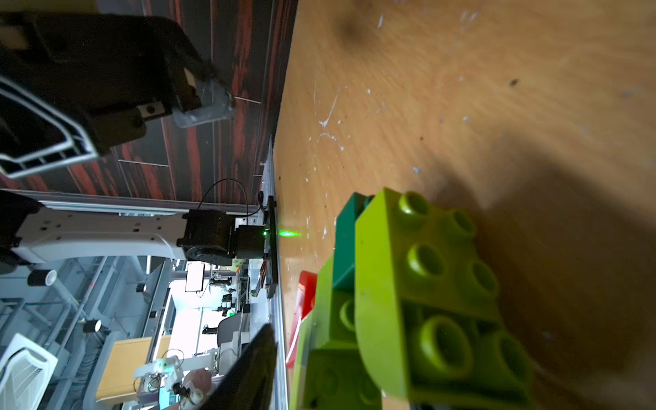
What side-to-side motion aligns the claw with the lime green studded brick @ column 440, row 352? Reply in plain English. Relative to the jaws, the side-to-side position of the lime green studded brick @ column 440, row 352 is 2.0 cm right.
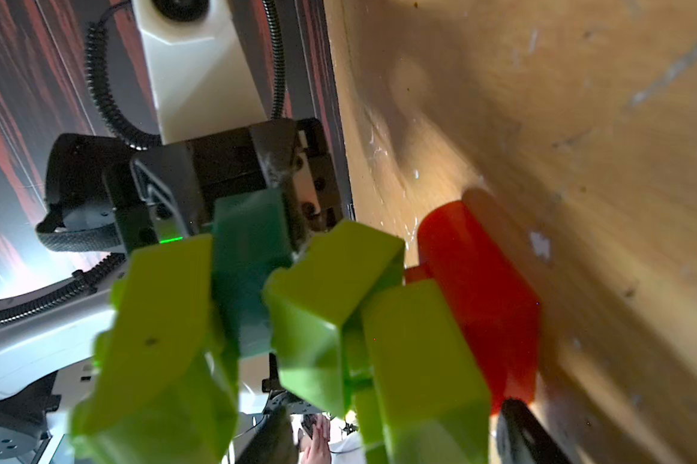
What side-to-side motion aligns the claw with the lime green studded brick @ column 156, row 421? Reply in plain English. Relative to the jaws, the side-to-side position of the lime green studded brick @ column 156, row 421 is 4.2 cm left.
